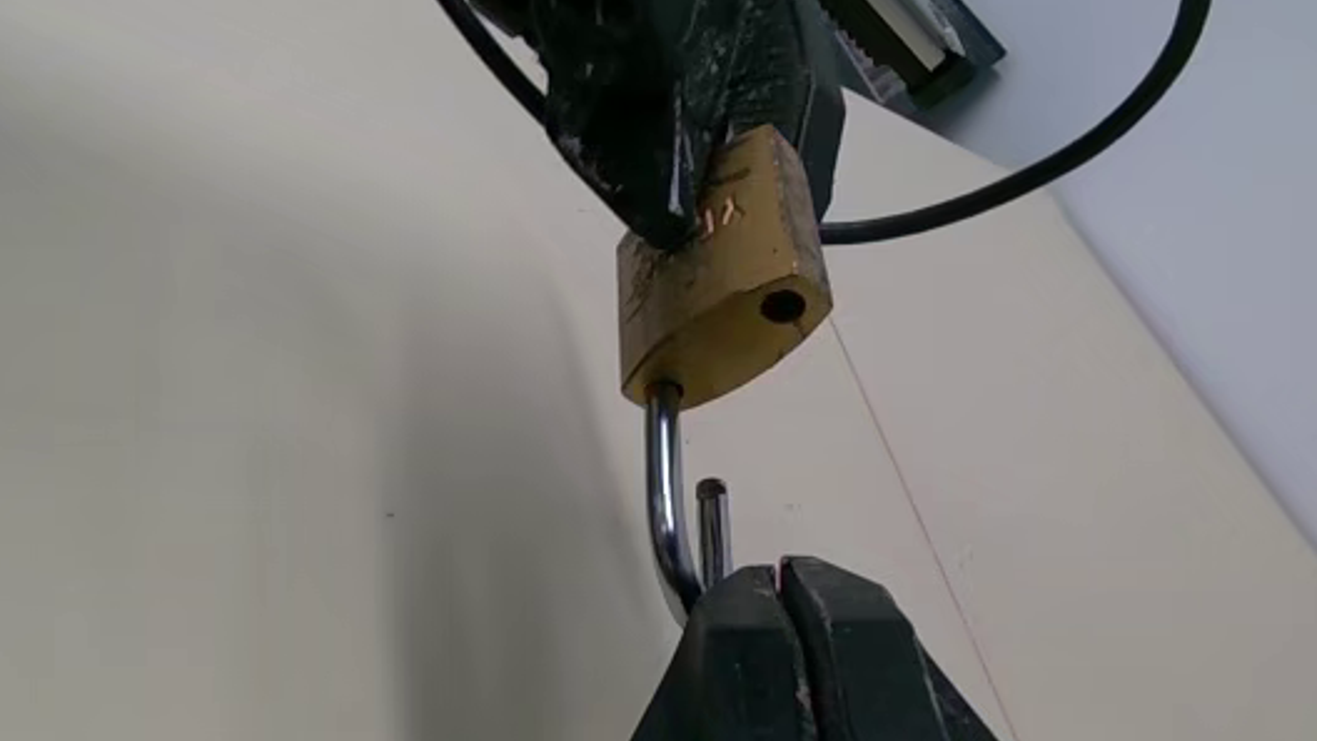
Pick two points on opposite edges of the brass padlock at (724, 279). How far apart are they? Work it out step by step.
True size ~ 3.1 cm
Edges: (622, 370), (809, 205)
Size in pixels = sqrt((809 - 622)**2 + (370 - 205)**2) = 249 px
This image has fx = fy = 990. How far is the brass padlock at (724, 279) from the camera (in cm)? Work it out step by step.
Distance from the camera = focal length * true size / size in pixels = 990 * 3.1 / 249 = 12.3 cm
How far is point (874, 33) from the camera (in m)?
0.153
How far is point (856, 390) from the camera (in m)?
0.427
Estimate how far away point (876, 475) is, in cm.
39.3
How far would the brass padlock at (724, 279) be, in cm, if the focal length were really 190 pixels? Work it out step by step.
Distance from the camera = focal length * true size / size in pixels = 190 * 3.1 / 249 = 2.4 cm
